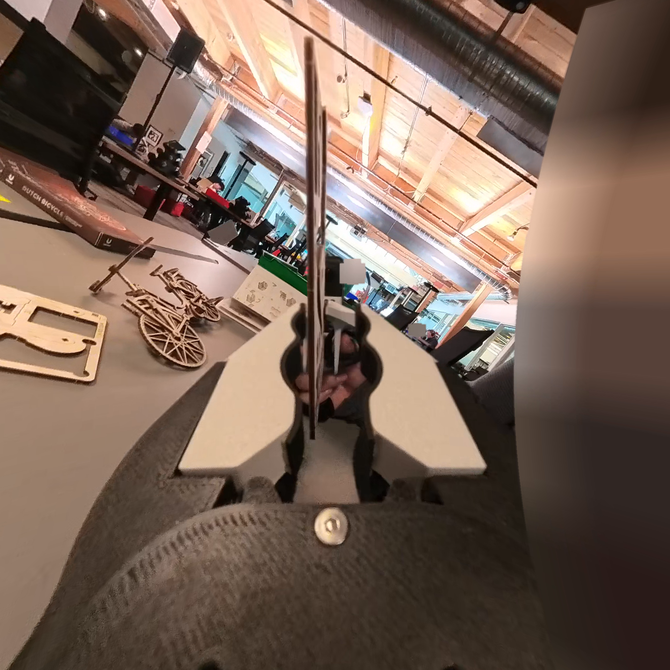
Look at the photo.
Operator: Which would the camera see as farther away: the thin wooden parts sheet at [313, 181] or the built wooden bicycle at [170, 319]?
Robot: When the thin wooden parts sheet at [313, 181] and the built wooden bicycle at [170, 319] are compared by camera distance, the farther is the built wooden bicycle.
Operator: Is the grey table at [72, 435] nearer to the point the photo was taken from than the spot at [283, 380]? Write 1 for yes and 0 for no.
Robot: 0
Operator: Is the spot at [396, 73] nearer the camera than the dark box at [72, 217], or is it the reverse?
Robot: Between the spot at [396, 73] and the dark box at [72, 217], the one closer to the camera is the dark box at [72, 217].
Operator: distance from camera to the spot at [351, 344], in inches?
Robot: From the lens, the spot at [351, 344] is about 11.2 inches away.
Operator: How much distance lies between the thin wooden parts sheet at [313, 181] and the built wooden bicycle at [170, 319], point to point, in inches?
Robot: Taking depth into account, the thin wooden parts sheet at [313, 181] and the built wooden bicycle at [170, 319] are 9.1 inches apart.
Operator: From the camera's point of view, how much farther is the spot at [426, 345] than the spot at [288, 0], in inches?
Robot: Depth-wise, the spot at [426, 345] exceeds the spot at [288, 0] by 99.2 inches.
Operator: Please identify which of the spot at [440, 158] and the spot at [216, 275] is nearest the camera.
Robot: Between the spot at [440, 158] and the spot at [216, 275], the lens is nearest to the spot at [216, 275].
